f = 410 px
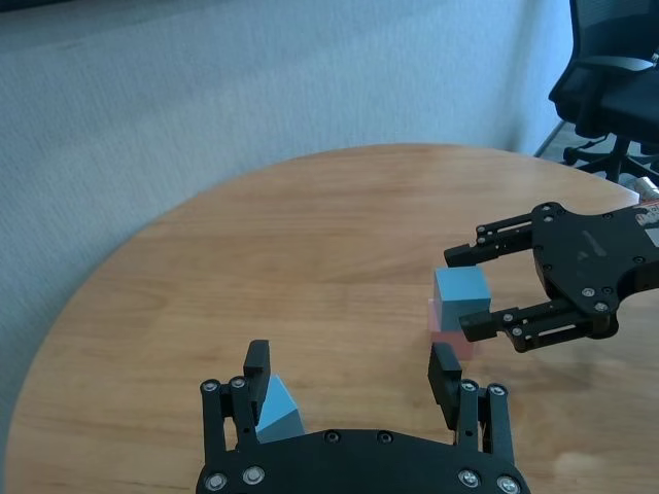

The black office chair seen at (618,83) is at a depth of 147.9 cm.
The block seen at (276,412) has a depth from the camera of 23.5 cm.
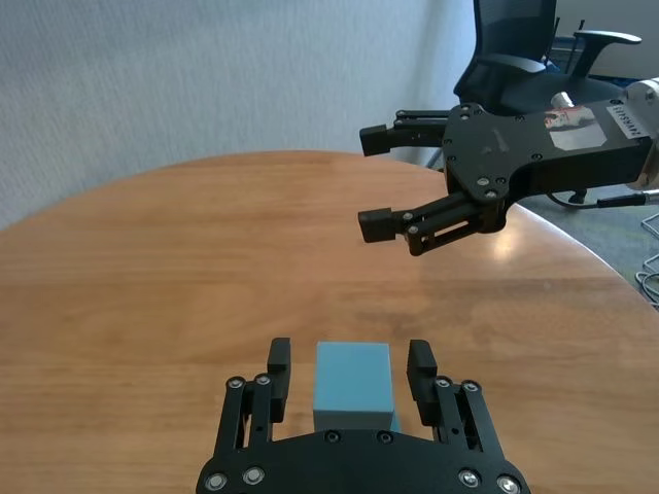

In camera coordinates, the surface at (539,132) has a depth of 22.2 cm.
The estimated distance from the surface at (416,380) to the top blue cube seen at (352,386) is 2.6 cm.
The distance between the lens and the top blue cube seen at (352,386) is 14.9 cm.
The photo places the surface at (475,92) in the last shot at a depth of 152.6 cm.
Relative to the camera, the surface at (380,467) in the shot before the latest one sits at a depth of 10.2 cm.
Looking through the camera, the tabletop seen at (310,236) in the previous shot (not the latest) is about 43.3 cm away.
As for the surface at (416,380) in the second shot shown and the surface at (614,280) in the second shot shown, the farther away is the surface at (614,280) in the second shot shown.
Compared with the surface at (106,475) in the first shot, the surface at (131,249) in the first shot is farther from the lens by 21.2 cm.
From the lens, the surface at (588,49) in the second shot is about 156.4 cm away.
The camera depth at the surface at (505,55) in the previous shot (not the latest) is 131.7 cm.
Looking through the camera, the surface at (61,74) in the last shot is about 39.7 cm away.
